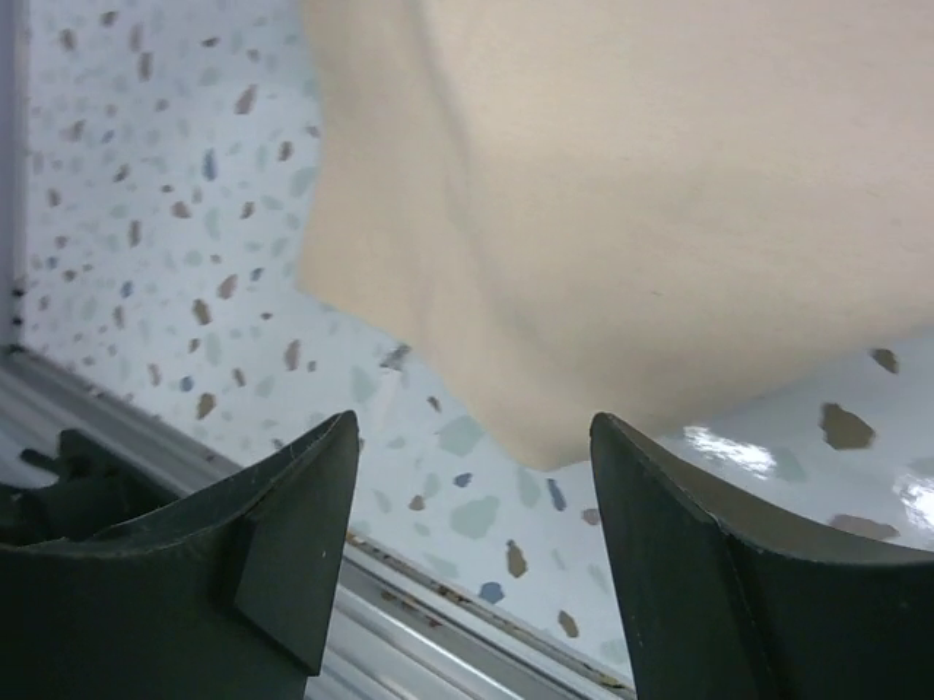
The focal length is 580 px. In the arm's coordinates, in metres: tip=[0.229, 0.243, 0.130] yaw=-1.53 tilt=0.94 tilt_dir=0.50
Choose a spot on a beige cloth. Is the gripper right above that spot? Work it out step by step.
Beige cloth: pixel (637, 210)
Going straight down, the gripper lands at: (569, 399)
Gap right in the image ≈ 0.028 m
Gap up in the image ≈ 0.061 m
Image right, in the arm's axes = (cos(yaw), sin(yaw)) = (cos(-1.53), sin(-1.53)) = (0.041, -0.999)
Image up, in the arm's axes = (-sin(yaw), cos(yaw)) = (0.999, 0.041)
Move = gap right × image right + gap up × image up = 0.028 × (0.041, -0.999) + 0.061 × (0.999, 0.041) = (0.062, -0.025) m
Target = tip + move = (0.229, 0.243) + (0.062, -0.025) = (0.291, 0.218) m
Length of the move = √(0.062² + (-0.025)²) = 0.067 m
Lined up (within 0.02 m)? 0.067 ≥ 0.02, so no
